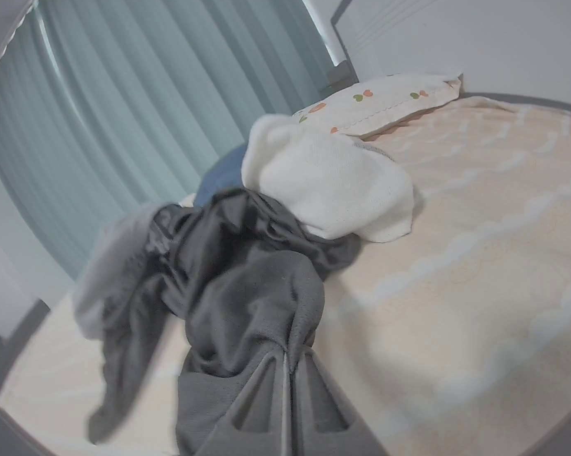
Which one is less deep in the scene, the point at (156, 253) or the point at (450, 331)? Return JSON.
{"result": "point at (450, 331)"}
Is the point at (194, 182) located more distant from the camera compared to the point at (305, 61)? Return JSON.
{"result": true}
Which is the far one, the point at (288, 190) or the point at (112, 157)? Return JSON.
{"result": "point at (112, 157)"}
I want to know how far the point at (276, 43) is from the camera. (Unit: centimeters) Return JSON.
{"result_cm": 106.2}
